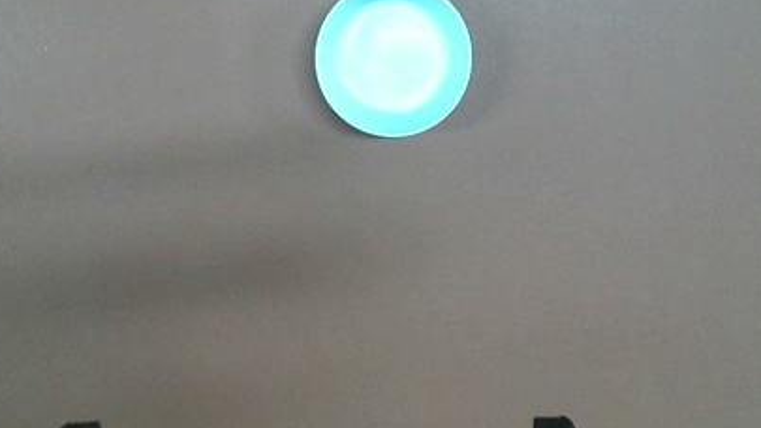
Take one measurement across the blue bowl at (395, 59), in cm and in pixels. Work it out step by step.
True span: about 12.5 cm
Edge pixels: (314, 58), (472, 58)
Span in pixels = 472 - 314 = 158 px
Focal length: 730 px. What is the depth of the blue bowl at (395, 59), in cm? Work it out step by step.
Distance = focal length * true span / span in pixels = 730 * 12.5 / 158 = 57.8 cm
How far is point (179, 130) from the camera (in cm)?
61.2
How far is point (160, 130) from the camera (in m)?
0.612
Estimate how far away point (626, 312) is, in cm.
63.5
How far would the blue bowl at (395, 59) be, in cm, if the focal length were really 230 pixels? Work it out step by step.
Distance = focal length * true span / span in pixels = 230 * 12.5 / 158 = 18.2 cm
